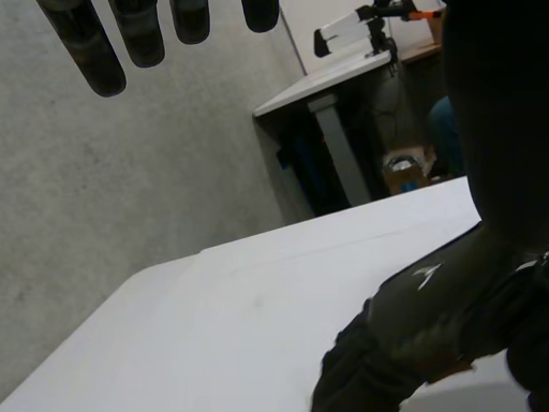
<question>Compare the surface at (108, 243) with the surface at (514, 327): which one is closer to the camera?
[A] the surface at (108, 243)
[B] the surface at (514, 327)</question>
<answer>[B] the surface at (514, 327)</answer>
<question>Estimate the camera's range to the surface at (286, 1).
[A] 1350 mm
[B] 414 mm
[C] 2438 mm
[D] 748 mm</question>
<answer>[C] 2438 mm</answer>
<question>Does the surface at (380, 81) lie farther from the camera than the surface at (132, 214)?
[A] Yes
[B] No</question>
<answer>[A] Yes</answer>
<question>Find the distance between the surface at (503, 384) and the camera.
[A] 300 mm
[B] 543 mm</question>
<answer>[A] 300 mm</answer>
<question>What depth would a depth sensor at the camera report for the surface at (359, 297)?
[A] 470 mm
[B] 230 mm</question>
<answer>[A] 470 mm</answer>
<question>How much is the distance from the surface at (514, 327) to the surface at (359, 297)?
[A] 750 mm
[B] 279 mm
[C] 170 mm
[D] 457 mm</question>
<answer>[B] 279 mm</answer>
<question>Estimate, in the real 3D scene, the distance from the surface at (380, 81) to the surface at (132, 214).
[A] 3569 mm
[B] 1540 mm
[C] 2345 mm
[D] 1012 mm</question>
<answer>[B] 1540 mm</answer>
